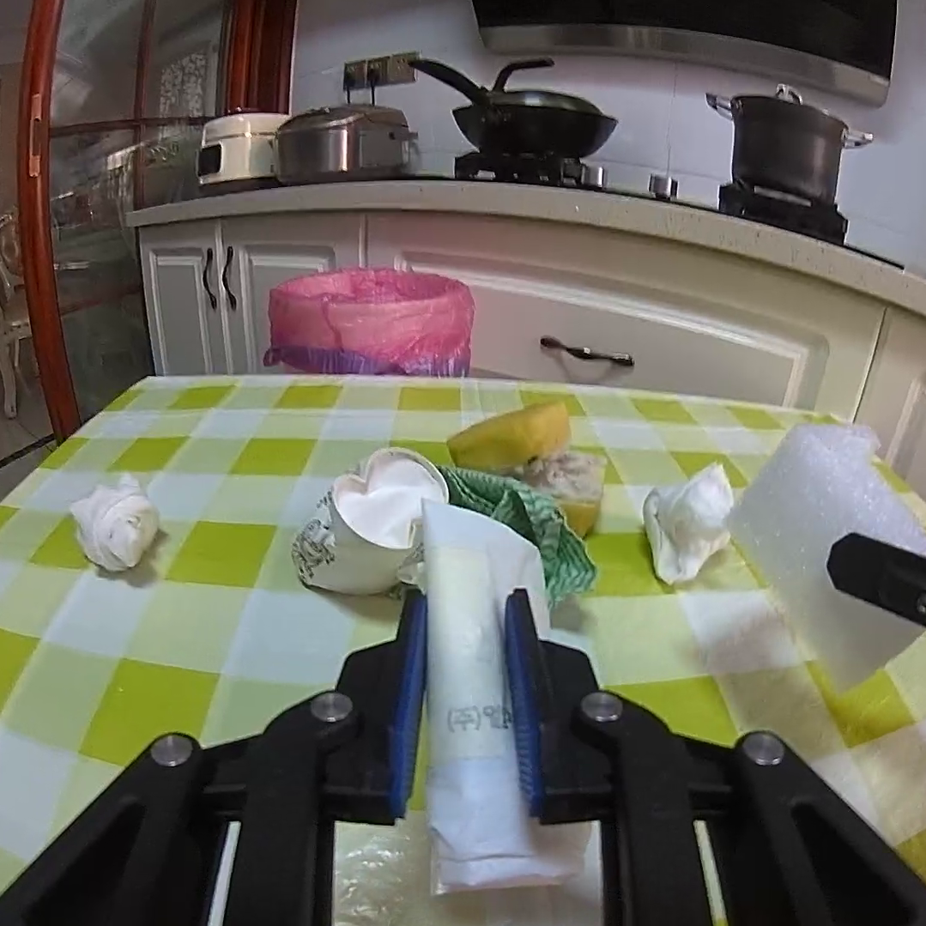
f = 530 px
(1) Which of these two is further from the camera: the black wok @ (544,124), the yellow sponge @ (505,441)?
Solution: The black wok
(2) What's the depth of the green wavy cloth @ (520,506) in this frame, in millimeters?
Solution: 260 millimeters
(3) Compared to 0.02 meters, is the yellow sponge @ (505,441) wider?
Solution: Yes
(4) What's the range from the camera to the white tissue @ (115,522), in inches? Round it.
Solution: 9 inches
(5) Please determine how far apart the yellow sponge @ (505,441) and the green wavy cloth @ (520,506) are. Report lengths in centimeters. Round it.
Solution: 5 centimeters
